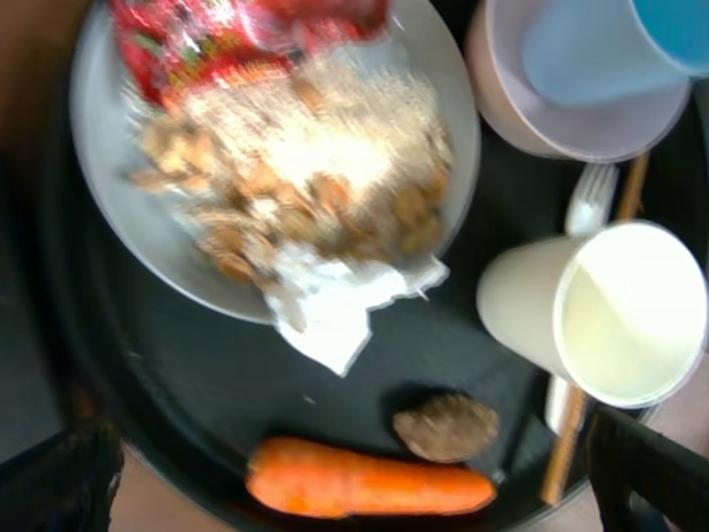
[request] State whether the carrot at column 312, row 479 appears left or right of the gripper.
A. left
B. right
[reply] A.
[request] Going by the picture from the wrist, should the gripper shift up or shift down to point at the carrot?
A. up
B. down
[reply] B.
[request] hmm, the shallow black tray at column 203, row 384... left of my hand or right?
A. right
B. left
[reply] B.
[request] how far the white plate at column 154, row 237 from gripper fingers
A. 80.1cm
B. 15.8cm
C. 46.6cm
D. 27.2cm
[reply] B.
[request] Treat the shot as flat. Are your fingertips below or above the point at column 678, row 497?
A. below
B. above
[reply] B.
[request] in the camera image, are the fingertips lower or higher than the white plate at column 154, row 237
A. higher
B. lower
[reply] B.
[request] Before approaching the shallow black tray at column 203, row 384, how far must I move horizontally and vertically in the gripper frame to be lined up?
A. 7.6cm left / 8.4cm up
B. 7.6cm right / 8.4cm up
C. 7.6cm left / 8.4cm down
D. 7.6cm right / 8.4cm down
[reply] C.
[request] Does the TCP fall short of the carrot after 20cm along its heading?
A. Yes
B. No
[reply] B.
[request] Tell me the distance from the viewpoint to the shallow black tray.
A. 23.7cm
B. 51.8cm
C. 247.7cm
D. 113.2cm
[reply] A.
